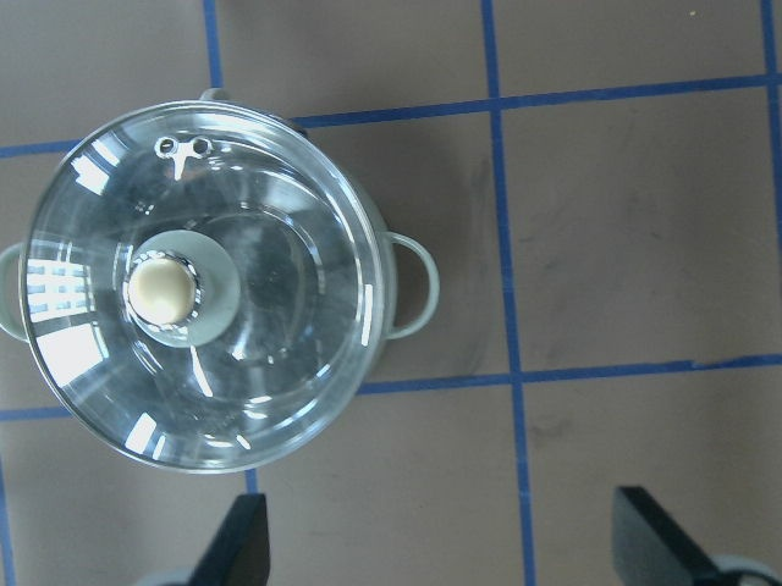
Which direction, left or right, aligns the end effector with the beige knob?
Left
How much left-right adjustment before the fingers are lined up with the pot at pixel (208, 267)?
Left by 12.7 cm
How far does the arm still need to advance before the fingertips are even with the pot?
19.5 cm
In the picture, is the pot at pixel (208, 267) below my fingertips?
No
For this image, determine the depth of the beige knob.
32.4 cm
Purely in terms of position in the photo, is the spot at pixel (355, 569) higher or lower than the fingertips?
Lower
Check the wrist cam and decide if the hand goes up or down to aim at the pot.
Up
